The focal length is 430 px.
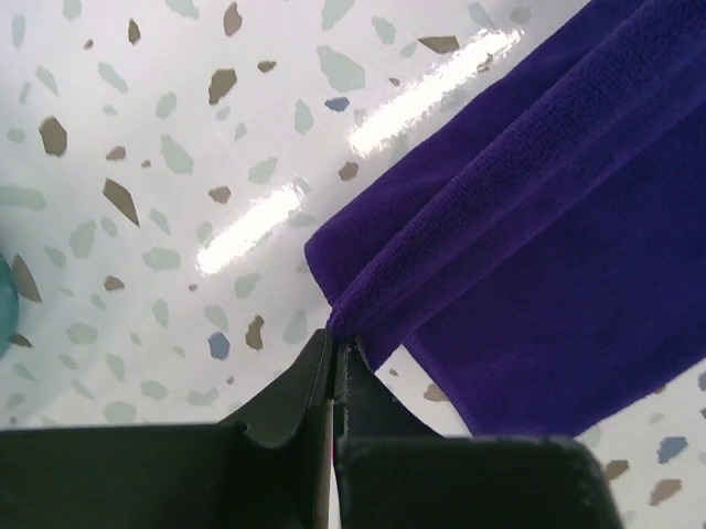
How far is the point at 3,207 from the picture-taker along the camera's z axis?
0.736 feet

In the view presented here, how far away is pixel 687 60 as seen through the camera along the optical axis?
140mm

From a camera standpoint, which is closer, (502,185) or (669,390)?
(502,185)

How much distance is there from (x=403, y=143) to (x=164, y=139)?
0.118 metres

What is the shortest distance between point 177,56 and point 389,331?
16.5 cm

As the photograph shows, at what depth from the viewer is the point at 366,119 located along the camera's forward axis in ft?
0.671

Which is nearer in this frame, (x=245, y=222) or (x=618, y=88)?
(x=618, y=88)

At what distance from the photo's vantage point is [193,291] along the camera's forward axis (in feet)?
0.748

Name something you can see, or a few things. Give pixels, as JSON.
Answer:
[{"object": "deep purple terry-cloth towel", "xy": [530, 243]}]

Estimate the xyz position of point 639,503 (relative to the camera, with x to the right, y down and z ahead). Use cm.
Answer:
(15.6, 13.2, 23.8)

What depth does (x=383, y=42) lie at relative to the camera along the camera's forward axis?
197 mm

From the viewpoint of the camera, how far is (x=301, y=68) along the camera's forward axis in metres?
0.202

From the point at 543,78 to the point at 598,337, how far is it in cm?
12.8

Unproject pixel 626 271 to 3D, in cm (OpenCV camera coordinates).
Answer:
(12.9, 0.2, 20.6)

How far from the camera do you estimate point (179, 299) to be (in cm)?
22.9

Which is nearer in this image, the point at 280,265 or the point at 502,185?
the point at 502,185

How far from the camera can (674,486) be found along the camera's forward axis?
235 mm

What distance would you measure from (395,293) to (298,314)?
3.49 inches
